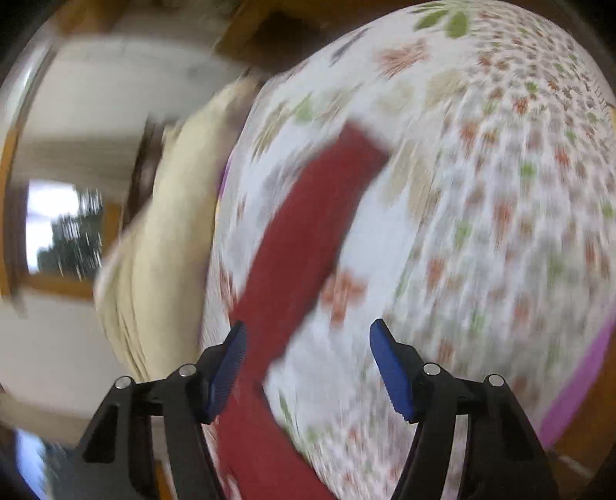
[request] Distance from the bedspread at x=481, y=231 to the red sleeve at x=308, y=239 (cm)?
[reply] 19.2
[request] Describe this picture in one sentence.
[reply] A tilted, slightly blurry view of a bed with a flowery cover, a long piece of red cloth lying on it, and two dark blue gripper fingertips in front.
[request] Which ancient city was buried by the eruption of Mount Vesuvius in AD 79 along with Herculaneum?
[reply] Pompeii was buried by that eruption.
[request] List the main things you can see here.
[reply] floral bedspread, red cloth, cream pillow, window, wall, gripper fingers
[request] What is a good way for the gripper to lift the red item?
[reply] Pinch a loose fold of it gently and lift slowly so nothing underneath gets pulled along.
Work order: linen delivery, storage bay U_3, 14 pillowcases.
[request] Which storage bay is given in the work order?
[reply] The storage bay is U_3.
